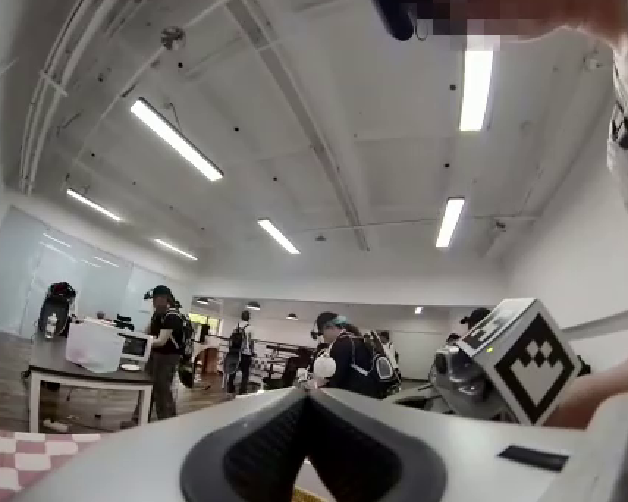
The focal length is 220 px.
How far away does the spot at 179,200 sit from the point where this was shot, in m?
~4.112 meters
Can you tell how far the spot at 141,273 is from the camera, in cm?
~415.4 centimeters
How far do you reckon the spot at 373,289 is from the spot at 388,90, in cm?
~335.8 centimeters
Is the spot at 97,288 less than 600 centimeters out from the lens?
yes
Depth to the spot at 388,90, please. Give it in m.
~1.887 meters
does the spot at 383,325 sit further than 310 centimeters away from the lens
yes
